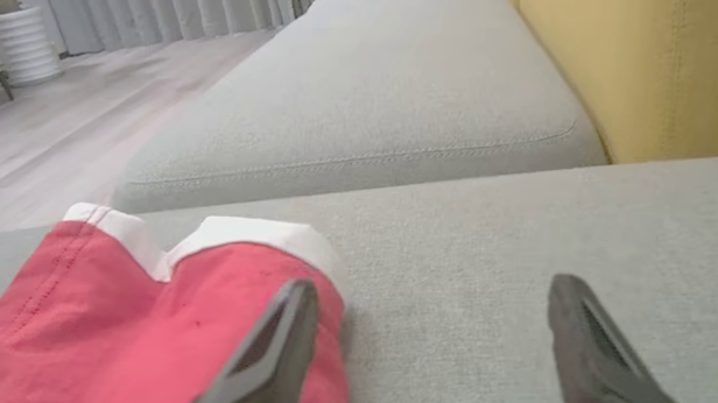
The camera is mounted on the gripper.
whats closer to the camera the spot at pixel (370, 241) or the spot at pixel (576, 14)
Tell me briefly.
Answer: The spot at pixel (370, 241).
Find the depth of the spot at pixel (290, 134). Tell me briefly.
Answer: Roughly 64.9 cm from the viewpoint.
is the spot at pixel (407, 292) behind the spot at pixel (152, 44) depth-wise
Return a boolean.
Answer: false
